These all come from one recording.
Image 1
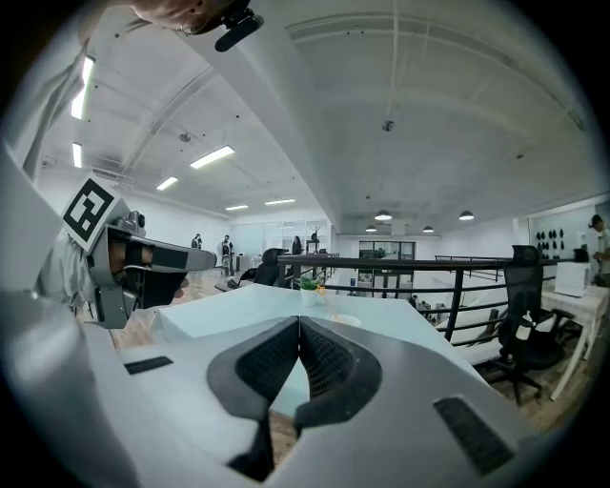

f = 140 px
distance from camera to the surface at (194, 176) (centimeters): 397
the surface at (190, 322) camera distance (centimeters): 46
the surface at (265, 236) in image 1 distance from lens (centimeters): 576
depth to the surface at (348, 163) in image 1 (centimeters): 345
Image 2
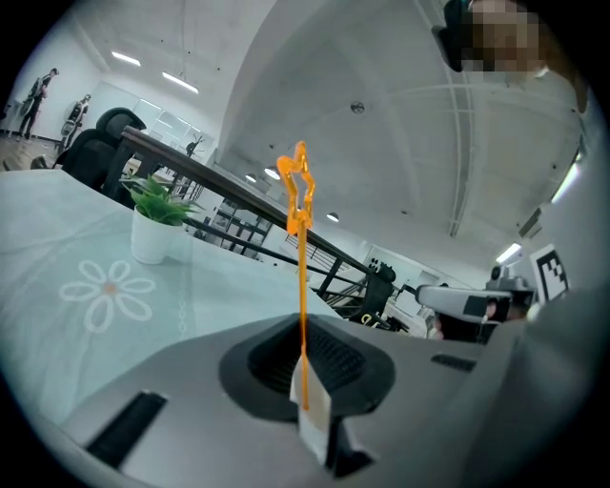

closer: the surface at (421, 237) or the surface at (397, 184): surface at (397, 184)
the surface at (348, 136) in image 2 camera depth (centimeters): 273
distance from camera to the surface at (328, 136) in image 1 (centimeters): 259
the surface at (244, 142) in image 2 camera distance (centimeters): 469
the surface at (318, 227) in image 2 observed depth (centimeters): 677
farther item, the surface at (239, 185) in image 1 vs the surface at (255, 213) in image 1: surface at (255, 213) in image 1
